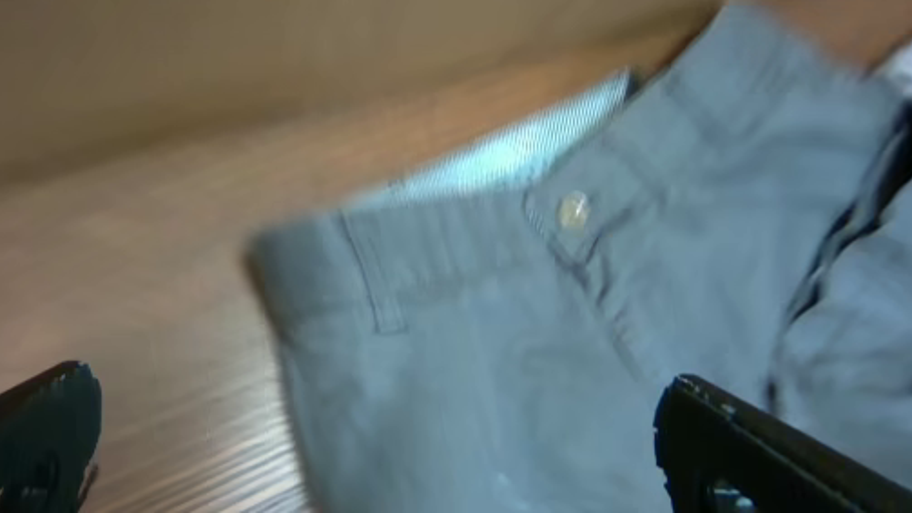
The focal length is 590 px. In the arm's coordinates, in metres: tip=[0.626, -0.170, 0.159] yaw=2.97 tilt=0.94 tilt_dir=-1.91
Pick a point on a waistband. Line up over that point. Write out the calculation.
Waistband: pixel (347, 260)
Going straight down, the gripper lands at: (290, 449)
Error right in the image ≈ 0.017 m
Error up in the image ≈ 0.075 m
Image right, in the arm's axes = (cos(yaw), sin(yaw)) = (cos(2.97), sin(2.97)) = (-0.985, 0.171)
Image up, in the arm's axes = (-sin(yaw), cos(yaw)) = (-0.171, -0.985)
Move = error right · image right + error up · image up = 0.017 · (-0.985, 0.171) + 0.075 · (-0.171, -0.985) = (-0.030, -0.071) m
Target = tip + move = (0.626, -0.170) + (-0.030, -0.071) = (0.596, -0.241) m
Length of the move = √((-0.030)² + (-0.071)²) = 0.077 m
Lined up before the move (within 0.02 m)? 0.077 ≥ 0.02, so no
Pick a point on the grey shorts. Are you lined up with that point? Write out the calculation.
Grey shorts: pixel (495, 316)
Going straight down, the gripper lands at: (290, 449)
Error right in the image ≈ 0.087 m
Error up in the image ≈ 0.056 m
Image right, in the arm's axes = (cos(yaw), sin(yaw)) = (cos(2.97), sin(2.97)) = (-0.985, 0.171)
Image up, in the arm's axes = (-sin(yaw), cos(yaw)) = (-0.171, -0.985)
Move = error right · image right + error up · image up = 0.087 · (-0.985, 0.171) + 0.056 · (-0.171, -0.985) = (-0.095, -0.040) m
Target = tip + move = (0.626, -0.170) + (-0.095, -0.040) = (0.531, -0.210) m
Length of the move = √((-0.095)² + (-0.040)²) = 0.103 m
Lined up (within 0.02 m)? 0.103 ≥ 0.02, so no
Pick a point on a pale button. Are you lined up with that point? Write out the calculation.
Pale button: pixel (575, 203)
Going straight down, the gripper lands at: (290, 449)
Error right in the image ≈ 0.131 m
Error up in the image ≈ 0.112 m
Image right, in the arm's axes = (cos(yaw), sin(yaw)) = (cos(2.97), sin(2.97)) = (-0.985, 0.171)
Image up, in the arm's axes = (-sin(yaw), cos(yaw)) = (-0.171, -0.985)
Move = error right · image right + error up · image up = 0.131 · (-0.985, 0.171) + 0.112 · (-0.171, -0.985) = (-0.148, -0.088) m
Target = tip + move = (0.626, -0.170) + (-0.148, -0.088) = (0.478, -0.258) m
Length of the move = √((-0.148)² + (-0.088)²) = 0.172 m
Lined up (within 0.02 m)? 0.172 ≥ 0.02, so no
